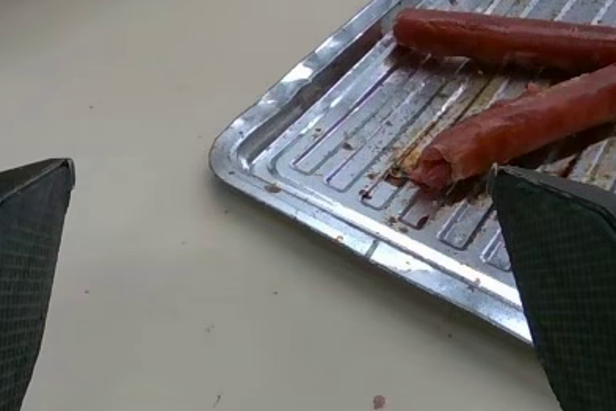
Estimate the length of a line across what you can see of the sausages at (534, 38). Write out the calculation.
Real span: about 1.8 cm
Edges: (532, 67), (537, 19)
Span in pixels = sqrt((537 - 532)^2 + (67 - 19)^2) = 48 px
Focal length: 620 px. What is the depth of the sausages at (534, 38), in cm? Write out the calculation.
Depth = focal length * real span / span in pixels = 620 * 1.8 / 48 = 23.2 cm
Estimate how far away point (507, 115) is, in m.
0.187
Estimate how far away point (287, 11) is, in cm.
26.3
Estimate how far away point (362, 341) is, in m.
0.152
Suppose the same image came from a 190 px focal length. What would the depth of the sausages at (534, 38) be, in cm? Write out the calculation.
Depth = focal length * real span / span in pixels = 190 * 1.8 / 48 = 7.1 cm
